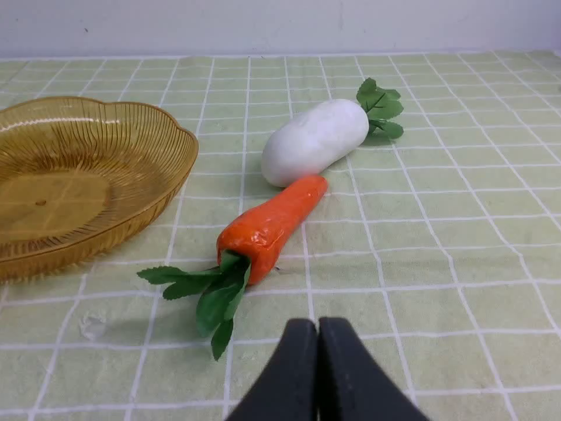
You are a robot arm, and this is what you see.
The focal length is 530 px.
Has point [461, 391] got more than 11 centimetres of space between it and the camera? yes
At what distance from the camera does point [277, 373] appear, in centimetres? about 9.0 centimetres
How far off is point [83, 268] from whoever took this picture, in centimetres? about 36.4 centimetres
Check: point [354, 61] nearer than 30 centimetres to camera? no
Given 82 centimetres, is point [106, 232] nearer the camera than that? yes
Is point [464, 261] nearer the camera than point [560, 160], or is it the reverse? point [464, 261]
